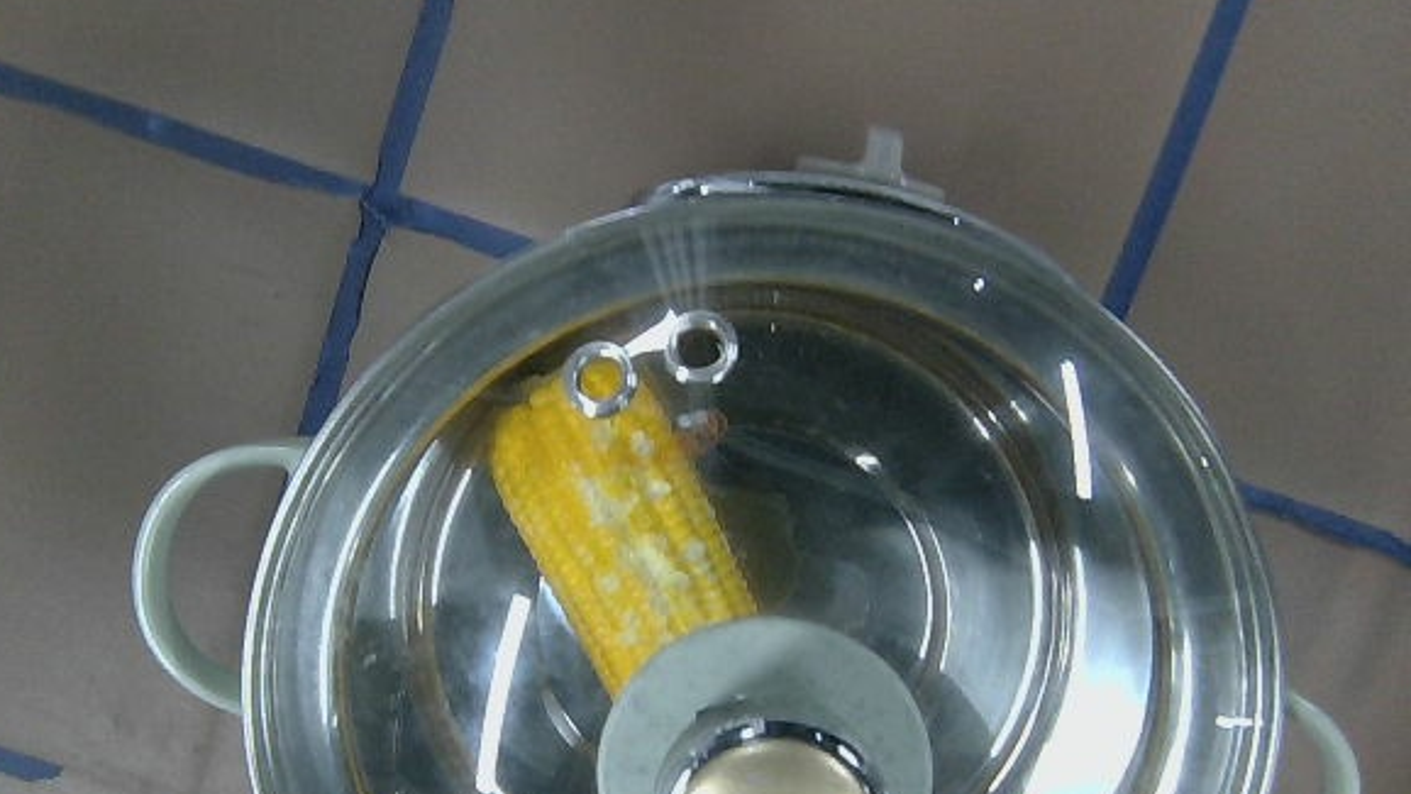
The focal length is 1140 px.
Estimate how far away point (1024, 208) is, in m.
0.369
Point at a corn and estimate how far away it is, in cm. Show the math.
Location: (606, 497)
Endpoints: (537, 560), (695, 472)
Span in pixels = sqrt((695 - 537)**2 + (560 - 472)**2) = 181 px
Real span ~ 4.8 cm
Distance from the camera = focal length * real span / span in pixels = 1140 * 4.8 / 181 = 30.2 cm
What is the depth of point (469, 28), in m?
0.364
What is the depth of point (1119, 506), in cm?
27.6
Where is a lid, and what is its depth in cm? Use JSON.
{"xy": [762, 619], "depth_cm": 22.7}
